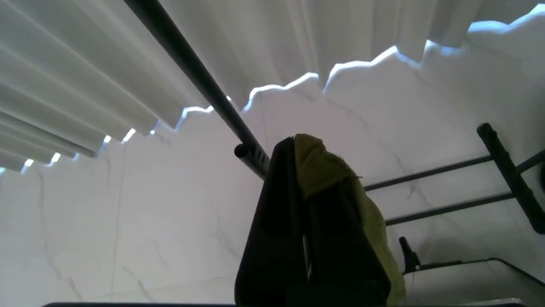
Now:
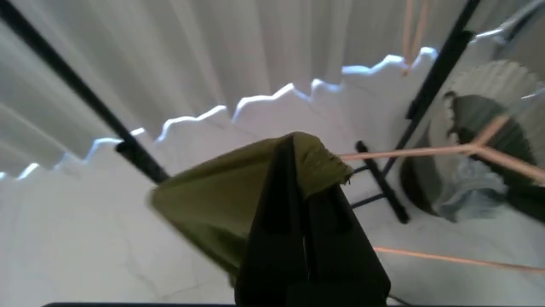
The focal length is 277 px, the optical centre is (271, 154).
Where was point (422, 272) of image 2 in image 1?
out of view
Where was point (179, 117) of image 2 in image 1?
[265, 85]
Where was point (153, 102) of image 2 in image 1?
[241, 71]
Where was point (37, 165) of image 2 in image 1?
[134, 131]
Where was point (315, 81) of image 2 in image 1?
[427, 43]
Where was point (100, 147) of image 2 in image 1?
[188, 115]
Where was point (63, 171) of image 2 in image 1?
[157, 139]
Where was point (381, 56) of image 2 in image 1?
[527, 8]
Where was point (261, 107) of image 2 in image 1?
[356, 74]
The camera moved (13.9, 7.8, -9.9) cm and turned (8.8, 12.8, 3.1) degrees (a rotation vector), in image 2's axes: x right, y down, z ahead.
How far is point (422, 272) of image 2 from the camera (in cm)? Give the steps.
Match in image 1: out of view, so can't triangulate
Estimated depth ≈ 103.0 cm
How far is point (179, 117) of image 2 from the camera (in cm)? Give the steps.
Match in image 1: (265, 85)
Lens distortion: small
Without the rotation = (265, 85) rotated by (-8.8, -12.8, -3.1) degrees = (200, 130)
Shift in x = 200 − 179 = 21 px
Pixels from centre = 200 − 271 = -71 px
Depth = (focal length × move right − pixels from centre × move ahead) / shift = (277 × 13.9 − (-71) × (-9.9)) / 21 = (3850.3 − 702.9) / 21 = 3147.4 / 21 = 149.9 cm
